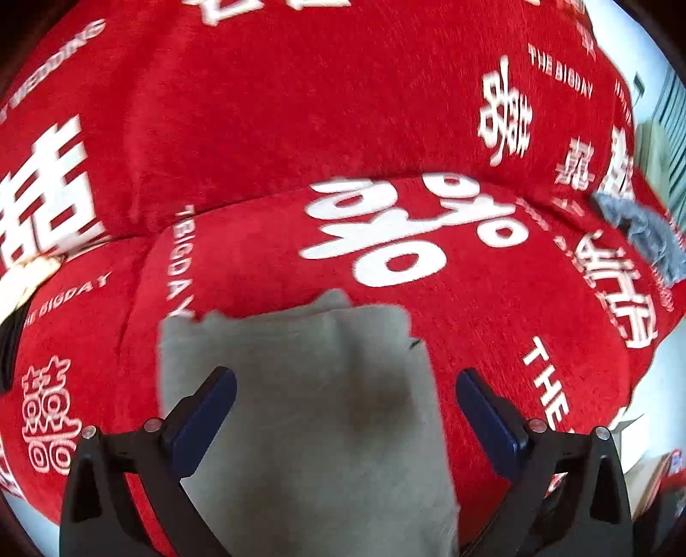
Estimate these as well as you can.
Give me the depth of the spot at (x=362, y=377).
18 centimeters
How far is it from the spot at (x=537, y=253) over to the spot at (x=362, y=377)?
35 centimeters
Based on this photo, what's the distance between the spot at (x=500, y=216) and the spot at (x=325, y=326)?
37 centimeters
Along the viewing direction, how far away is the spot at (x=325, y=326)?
21 centimeters
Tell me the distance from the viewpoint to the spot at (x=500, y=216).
38 centimeters
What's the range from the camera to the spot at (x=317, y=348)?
20 centimeters
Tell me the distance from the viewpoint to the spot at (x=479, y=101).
30 centimeters
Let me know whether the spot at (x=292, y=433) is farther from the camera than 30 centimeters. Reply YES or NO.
NO
